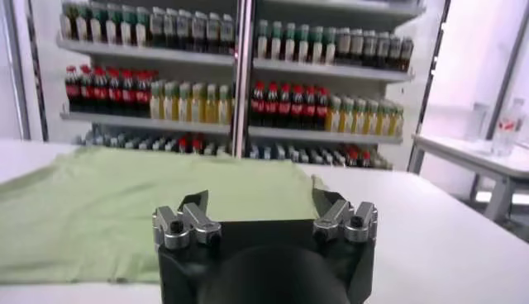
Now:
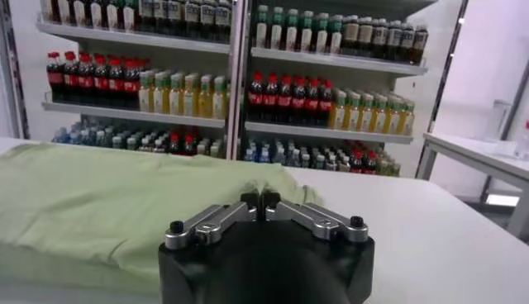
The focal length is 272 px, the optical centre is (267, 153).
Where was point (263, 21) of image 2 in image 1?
[263, 34]
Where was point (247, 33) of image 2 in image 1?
[249, 46]
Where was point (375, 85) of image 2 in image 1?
[367, 91]
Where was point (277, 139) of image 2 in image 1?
[277, 143]
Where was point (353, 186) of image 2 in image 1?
[348, 177]
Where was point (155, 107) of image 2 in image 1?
[165, 115]
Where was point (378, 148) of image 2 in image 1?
[371, 149]
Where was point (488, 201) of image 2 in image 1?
[477, 198]
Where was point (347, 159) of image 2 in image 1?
[343, 159]
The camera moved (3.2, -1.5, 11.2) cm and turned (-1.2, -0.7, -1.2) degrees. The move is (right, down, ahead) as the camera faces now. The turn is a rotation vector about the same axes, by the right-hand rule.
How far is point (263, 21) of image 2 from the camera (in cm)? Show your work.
Match in image 1: (263, 34)
Lens distortion: small
Corrected for the turn = (263, 34) rotated by (1.2, 0.7, 1.2) degrees = (269, 27)
Shift in x = 269 - 263 = 6 px, too small to triangulate
Depth ~ 128.6 cm
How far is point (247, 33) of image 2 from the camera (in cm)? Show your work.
Match in image 1: (249, 46)
Lens distortion: small
Corrected for the turn = (249, 46) rotated by (1.2, 0.7, 1.2) degrees = (255, 39)
Shift in x = 255 - 247 = 8 px, too small to triangulate
Depth ~ 118.2 cm
